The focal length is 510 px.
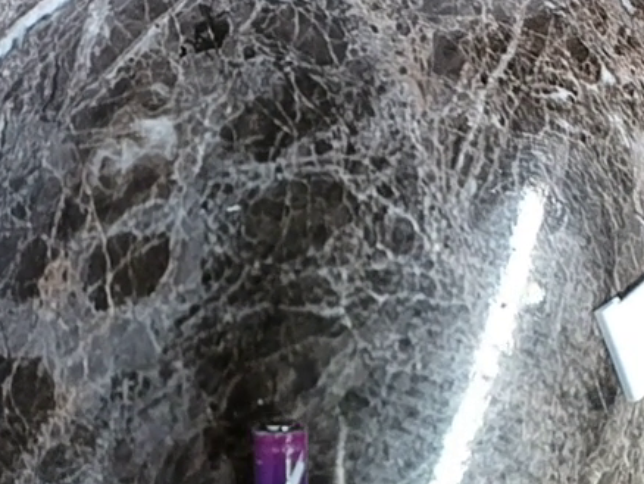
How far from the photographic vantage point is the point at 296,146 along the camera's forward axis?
0.106 metres

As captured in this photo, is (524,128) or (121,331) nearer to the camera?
(121,331)

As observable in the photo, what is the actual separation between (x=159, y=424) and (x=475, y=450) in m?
0.068

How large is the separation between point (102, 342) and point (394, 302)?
2.38 inches

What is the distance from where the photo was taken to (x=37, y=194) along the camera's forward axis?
0.311 feet

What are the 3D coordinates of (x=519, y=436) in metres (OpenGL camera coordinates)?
(0.046, -0.043, -0.104)

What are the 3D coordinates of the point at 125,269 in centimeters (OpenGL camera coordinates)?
(-3.9, -0.5, -9.6)

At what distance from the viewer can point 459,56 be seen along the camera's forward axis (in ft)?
0.384

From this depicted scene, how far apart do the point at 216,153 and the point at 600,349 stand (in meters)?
0.102

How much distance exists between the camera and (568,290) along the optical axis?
0.112 metres

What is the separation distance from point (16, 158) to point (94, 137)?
0.061 feet

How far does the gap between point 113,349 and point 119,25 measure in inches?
2.88

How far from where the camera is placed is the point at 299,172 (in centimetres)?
10.5

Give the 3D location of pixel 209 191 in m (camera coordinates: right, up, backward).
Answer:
(-0.023, 0.010, -0.101)

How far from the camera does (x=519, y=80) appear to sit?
0.119 metres

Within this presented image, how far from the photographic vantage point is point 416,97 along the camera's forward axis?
11.3cm

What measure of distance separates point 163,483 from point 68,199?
2.44 inches

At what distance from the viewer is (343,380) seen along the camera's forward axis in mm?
99

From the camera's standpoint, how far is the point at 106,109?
0.329 ft
